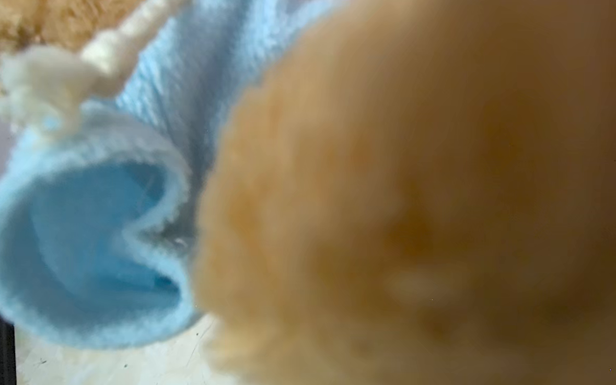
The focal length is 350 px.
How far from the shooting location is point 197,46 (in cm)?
7.6

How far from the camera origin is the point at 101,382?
9.18 inches

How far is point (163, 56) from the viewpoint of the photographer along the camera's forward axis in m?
0.071

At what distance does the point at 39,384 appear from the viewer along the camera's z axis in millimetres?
251

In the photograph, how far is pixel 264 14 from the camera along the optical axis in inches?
3.27

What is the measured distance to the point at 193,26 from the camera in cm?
7.6
